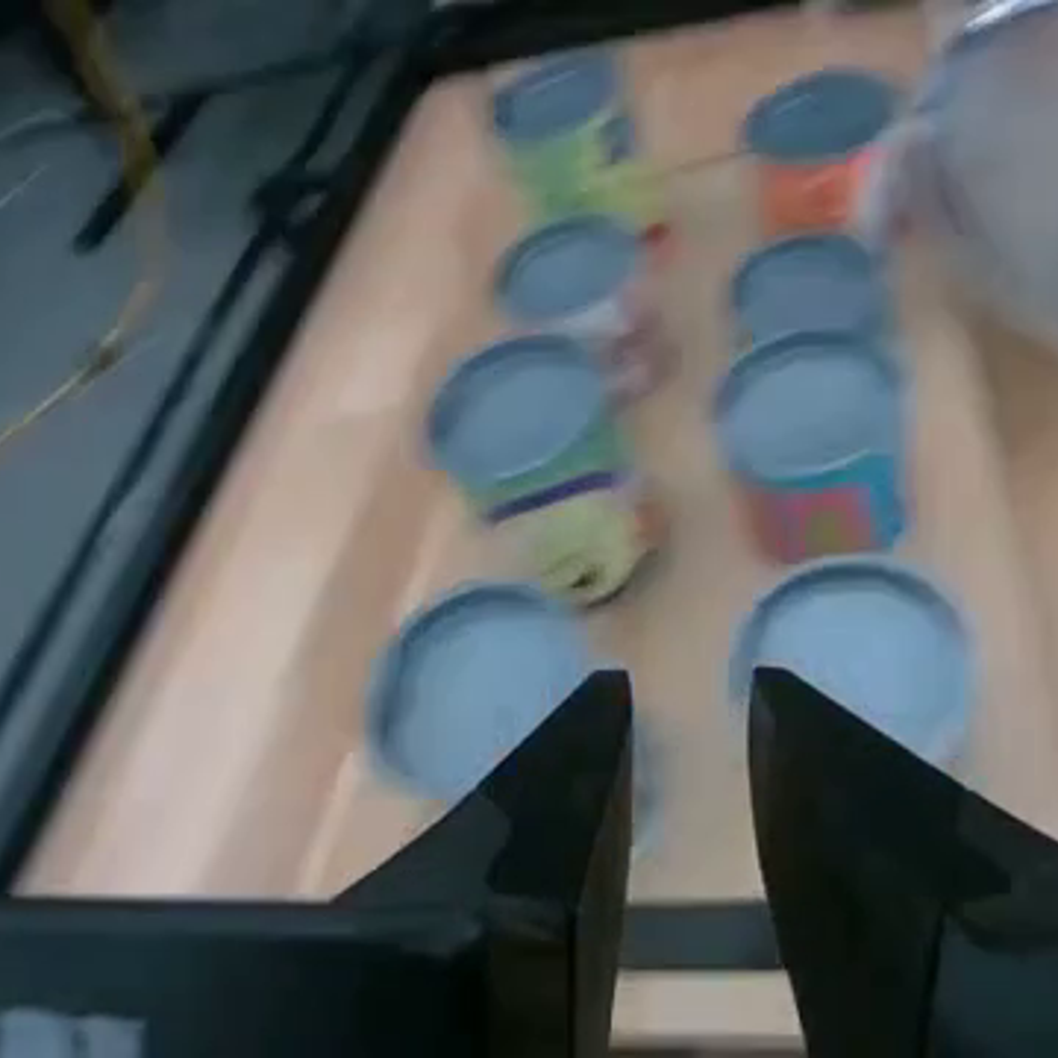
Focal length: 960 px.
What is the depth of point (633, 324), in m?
0.40
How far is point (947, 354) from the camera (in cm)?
38.5
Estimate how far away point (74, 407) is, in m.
2.12
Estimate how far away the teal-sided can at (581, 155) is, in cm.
41.9
